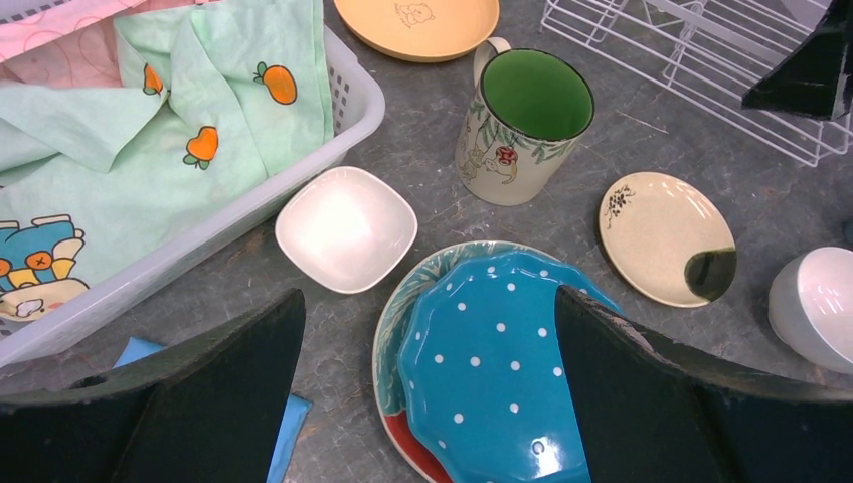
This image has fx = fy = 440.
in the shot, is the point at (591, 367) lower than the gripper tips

yes

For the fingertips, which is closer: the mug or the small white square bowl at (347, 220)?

small white square bowl

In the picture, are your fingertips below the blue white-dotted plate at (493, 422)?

no

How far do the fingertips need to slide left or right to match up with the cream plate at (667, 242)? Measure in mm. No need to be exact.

250 right

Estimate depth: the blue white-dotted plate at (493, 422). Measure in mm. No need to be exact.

331

